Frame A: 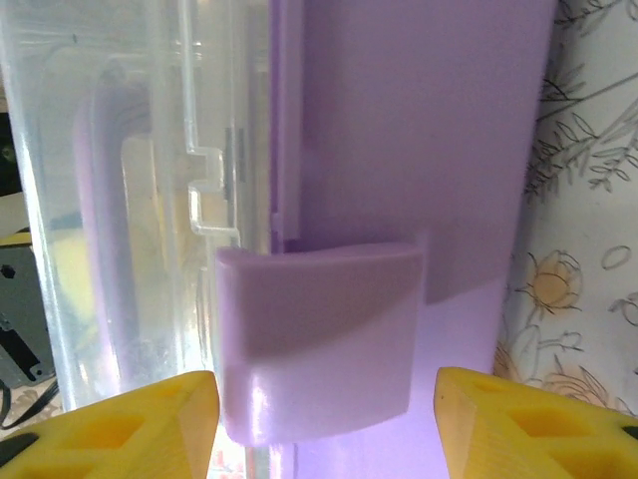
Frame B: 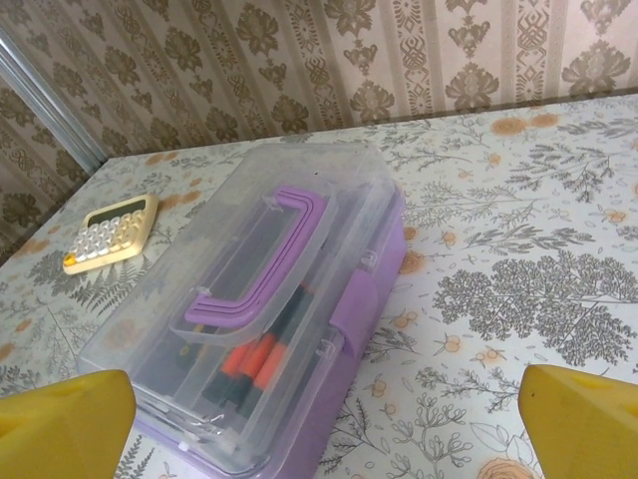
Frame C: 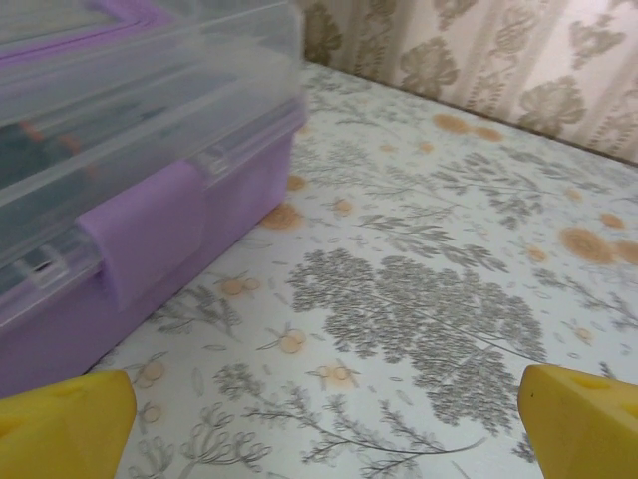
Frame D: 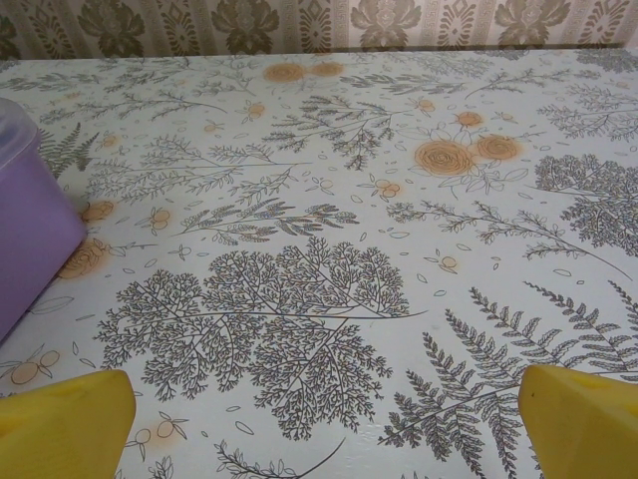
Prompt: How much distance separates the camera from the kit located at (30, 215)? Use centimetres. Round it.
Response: 19

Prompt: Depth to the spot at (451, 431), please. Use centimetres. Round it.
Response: 16

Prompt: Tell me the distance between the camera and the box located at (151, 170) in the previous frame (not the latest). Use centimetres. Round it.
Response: 15

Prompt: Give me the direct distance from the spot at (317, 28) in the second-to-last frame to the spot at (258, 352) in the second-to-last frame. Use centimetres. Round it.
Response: 41

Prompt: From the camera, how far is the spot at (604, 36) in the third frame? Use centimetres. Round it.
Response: 37

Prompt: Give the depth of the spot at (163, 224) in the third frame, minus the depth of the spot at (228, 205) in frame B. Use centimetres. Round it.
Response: -17

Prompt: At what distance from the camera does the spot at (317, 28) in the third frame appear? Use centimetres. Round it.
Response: 46

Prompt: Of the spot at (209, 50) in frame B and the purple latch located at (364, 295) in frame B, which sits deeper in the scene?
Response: spot at (209, 50) in frame B

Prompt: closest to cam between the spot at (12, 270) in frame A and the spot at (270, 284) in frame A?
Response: spot at (270, 284) in frame A

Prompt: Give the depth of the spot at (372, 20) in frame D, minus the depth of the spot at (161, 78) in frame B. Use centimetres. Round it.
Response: -28

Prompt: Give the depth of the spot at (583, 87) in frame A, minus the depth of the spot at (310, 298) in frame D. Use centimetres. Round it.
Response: -10

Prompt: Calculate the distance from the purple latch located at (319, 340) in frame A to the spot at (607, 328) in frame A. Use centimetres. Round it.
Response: 8

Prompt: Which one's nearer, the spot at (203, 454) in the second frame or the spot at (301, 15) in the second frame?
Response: spot at (203, 454) in the second frame

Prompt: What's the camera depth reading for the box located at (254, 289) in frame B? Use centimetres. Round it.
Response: 25

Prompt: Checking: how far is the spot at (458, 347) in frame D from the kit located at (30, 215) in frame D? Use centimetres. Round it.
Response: 22

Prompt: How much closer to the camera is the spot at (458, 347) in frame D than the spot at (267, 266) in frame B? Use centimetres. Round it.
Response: 8

